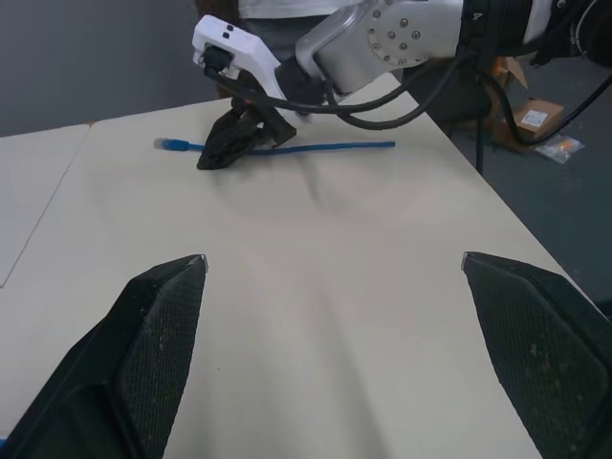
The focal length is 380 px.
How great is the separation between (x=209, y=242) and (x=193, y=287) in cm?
22.0

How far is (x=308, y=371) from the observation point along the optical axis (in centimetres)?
22.5

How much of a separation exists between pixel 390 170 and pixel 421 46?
11.6cm

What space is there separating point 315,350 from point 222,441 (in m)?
0.072

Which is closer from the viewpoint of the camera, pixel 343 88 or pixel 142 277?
pixel 142 277

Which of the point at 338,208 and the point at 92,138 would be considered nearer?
the point at 338,208

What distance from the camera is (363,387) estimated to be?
0.215 metres

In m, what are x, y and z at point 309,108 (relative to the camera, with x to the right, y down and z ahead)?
(0.003, -0.094, 0.288)

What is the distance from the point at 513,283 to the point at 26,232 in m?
0.405

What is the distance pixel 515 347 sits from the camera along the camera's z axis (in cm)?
7.7

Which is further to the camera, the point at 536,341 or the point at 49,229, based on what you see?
the point at 49,229

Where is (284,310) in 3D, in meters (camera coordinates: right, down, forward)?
(-0.015, 0.054, 0.257)

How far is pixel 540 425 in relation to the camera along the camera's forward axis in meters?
0.070

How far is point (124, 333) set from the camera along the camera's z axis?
63 millimetres

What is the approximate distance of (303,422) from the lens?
0.670 feet

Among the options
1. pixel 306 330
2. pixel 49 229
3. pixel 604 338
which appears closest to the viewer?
pixel 604 338

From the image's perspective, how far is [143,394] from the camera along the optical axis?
0.210ft

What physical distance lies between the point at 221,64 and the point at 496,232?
0.827ft

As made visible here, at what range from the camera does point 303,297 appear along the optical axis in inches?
10.38

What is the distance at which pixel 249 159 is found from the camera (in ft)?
1.278

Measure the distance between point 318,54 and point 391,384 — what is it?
24.7cm

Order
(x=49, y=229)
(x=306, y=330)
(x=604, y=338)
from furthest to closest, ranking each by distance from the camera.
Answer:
(x=49, y=229) → (x=306, y=330) → (x=604, y=338)

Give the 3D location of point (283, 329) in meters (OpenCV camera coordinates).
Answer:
(-0.015, 0.064, 0.246)
